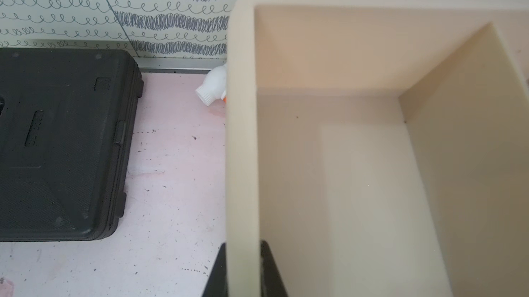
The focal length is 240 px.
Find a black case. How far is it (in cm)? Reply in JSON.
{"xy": [38, 183], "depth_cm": 26.6}
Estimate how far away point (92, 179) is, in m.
0.27
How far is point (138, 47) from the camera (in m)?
0.40
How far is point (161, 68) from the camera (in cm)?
41.8
